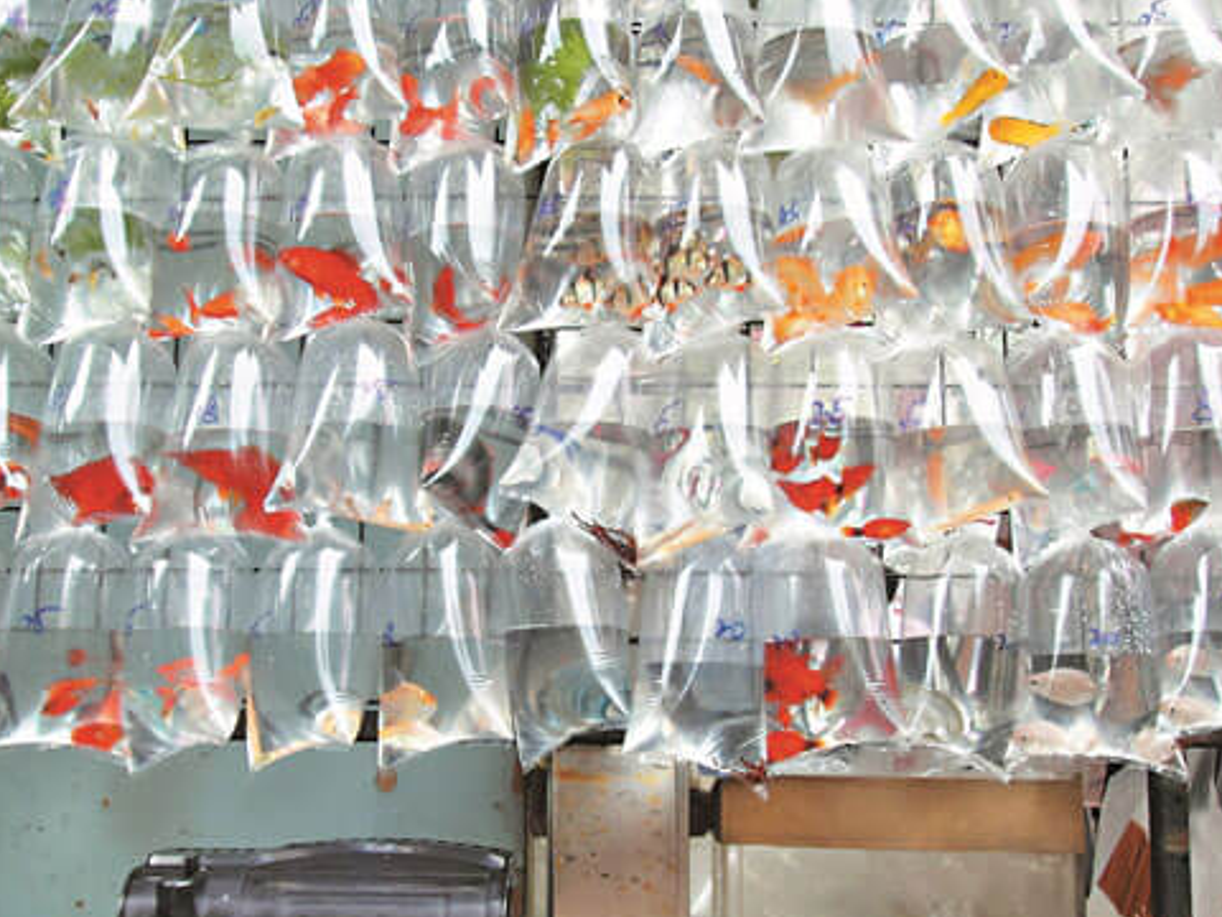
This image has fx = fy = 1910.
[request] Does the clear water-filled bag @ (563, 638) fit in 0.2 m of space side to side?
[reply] Yes.
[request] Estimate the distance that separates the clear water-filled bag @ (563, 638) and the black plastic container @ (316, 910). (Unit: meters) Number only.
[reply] 0.31
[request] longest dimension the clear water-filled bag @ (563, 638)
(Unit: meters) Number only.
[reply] 0.19
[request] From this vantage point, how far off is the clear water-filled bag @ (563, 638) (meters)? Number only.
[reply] 1.63
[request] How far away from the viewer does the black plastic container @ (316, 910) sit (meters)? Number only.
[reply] 1.60
